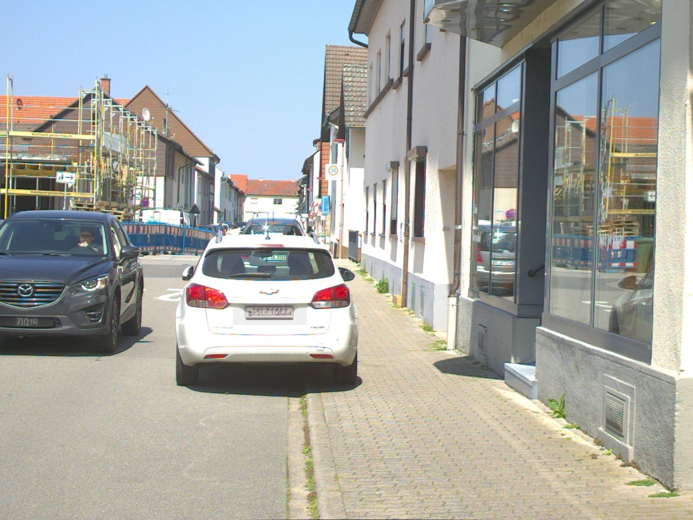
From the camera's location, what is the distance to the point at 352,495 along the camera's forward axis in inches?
345

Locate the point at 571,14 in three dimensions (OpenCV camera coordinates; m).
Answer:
(1.90, -2.06, 12.50)

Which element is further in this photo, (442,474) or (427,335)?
(427,335)

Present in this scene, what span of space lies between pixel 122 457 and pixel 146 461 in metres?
0.20

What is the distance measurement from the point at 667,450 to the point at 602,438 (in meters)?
1.83

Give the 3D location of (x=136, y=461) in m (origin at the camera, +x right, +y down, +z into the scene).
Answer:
(-1.41, 1.34, 9.93)

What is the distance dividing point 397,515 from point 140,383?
6891 mm

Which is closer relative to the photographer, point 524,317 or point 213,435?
point 213,435

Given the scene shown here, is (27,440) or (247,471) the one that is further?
(27,440)

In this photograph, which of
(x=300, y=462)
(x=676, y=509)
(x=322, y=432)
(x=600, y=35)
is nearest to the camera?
(x=676, y=509)

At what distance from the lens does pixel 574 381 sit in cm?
1183

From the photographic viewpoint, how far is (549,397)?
12839 millimetres

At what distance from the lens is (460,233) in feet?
73.5

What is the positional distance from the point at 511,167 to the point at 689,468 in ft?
27.7

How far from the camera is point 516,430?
1129 cm

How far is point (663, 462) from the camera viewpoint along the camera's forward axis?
8.84 m

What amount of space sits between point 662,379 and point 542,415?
3.15 metres

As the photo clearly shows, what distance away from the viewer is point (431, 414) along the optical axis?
40.4 feet

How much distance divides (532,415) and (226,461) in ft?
9.93

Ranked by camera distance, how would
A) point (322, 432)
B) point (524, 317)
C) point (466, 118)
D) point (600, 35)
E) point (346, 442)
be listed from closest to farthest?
1. point (346, 442)
2. point (322, 432)
3. point (600, 35)
4. point (524, 317)
5. point (466, 118)

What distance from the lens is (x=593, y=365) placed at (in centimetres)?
1095

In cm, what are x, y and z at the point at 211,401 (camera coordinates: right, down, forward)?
(-121, 127, 1336)

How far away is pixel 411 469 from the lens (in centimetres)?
963
